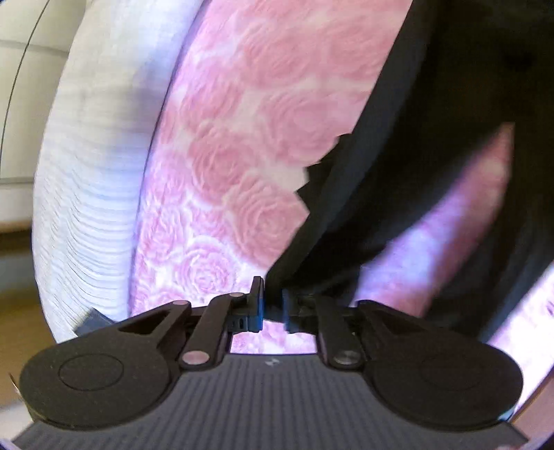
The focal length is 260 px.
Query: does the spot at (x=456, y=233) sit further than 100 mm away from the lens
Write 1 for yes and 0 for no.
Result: 1
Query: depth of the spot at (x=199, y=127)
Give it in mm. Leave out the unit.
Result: 365
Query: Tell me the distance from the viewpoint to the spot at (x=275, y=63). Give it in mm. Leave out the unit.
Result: 298
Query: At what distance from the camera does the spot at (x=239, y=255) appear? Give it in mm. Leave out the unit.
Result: 357
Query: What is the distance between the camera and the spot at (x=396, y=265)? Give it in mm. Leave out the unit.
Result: 258
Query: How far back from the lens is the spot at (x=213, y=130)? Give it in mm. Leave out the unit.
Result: 354
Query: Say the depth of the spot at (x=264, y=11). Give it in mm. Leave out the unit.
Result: 292
